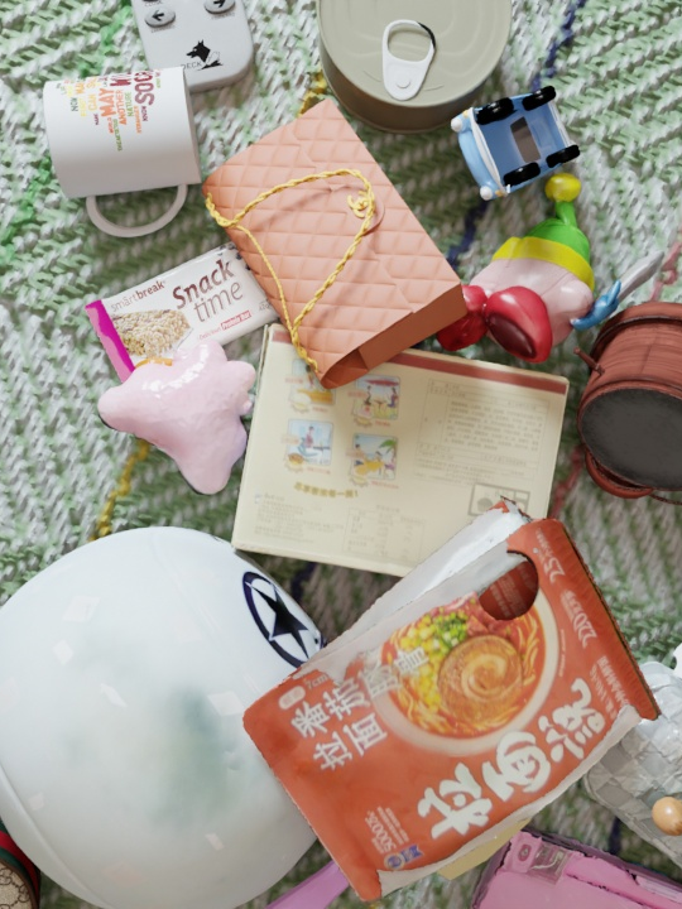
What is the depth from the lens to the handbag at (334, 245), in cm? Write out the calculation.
Edges: (264, 135), (404, 350)
Real span parallel to the image plane ≈ 16.7 cm
Apparent span = √((404 − 264)² + (350 − 135)²) = 257 px
Focal length ≈ 1160 px
Depth = focal length × real span ÷ apparent span = 1160 × 16.7 ÷ 257 = 75.4 cm
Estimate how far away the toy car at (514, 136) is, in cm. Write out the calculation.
Edges: (465, 160), (561, 121)
Real span parallel to the image plane ≈ 6.9 cm
Apparent span = √((561 − 465)² + (160 − 121)²) = 104 px
Depth = focal length × real span ÷ apparent span = 1160 × 6.9 ÷ 104 = 77.0 cm
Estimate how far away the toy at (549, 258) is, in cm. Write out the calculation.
Edges: (580, 183), (438, 343)
Real span parallel to the image plane ≈ 14.5 cm
Apparent span = √((580 − 438)² + (343 − 183)²) = 214 px
Depth = focal length × real span ÷ apparent span = 1160 × 14.5 ÷ 214 = 78.6 cm
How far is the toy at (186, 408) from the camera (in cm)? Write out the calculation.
Edges: (102, 394), (225, 486)
Real span parallel to the image plane ≈ 10.4 cm
Apparent span = √((225 − 102)² + (486 − 394)²) = 154 px
Depth = focal length × real span ÷ apparent span = 1160 × 10.4 ÷ 154 = 78.3 cm
